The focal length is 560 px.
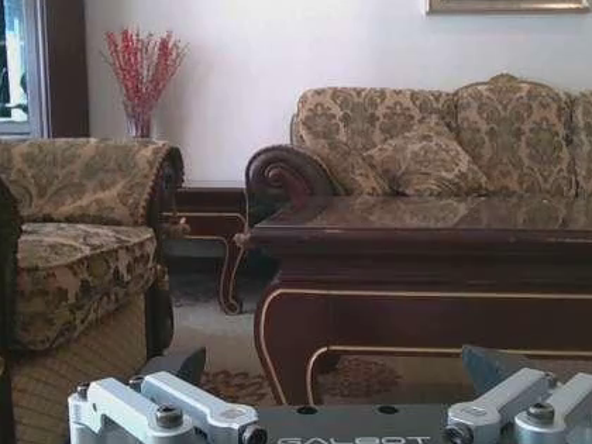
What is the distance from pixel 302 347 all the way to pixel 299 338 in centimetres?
1.5

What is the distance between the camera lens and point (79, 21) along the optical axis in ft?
9.298

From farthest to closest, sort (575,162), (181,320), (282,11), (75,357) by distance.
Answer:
1. (282,11)
2. (575,162)
3. (181,320)
4. (75,357)

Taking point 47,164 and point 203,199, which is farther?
point 203,199

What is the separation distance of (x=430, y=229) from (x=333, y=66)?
2163 mm

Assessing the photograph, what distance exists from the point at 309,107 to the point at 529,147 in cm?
100.8

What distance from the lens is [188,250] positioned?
9.565ft

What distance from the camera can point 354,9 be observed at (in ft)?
9.148

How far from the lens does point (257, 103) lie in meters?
2.888

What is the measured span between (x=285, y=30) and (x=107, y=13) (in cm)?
93.4

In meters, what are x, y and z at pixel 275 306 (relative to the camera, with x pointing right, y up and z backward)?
(-0.032, -0.134, -0.879)

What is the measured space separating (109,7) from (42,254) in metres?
2.307

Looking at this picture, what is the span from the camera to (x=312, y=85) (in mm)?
2845

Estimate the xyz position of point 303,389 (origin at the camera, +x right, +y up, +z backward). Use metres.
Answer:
(0.013, -0.271, -0.891)

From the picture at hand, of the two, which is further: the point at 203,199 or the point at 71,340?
the point at 203,199

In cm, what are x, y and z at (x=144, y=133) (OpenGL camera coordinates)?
(-73.9, 43.3, -272.8)

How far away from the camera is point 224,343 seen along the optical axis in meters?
1.825

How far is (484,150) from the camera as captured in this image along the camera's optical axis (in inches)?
97.81

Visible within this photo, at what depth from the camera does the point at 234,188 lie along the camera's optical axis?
2107 mm

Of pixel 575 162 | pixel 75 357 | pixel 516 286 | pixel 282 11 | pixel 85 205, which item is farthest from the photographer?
pixel 282 11

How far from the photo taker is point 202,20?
2.866 meters

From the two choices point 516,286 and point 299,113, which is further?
point 299,113

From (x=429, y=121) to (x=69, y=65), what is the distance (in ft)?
5.795
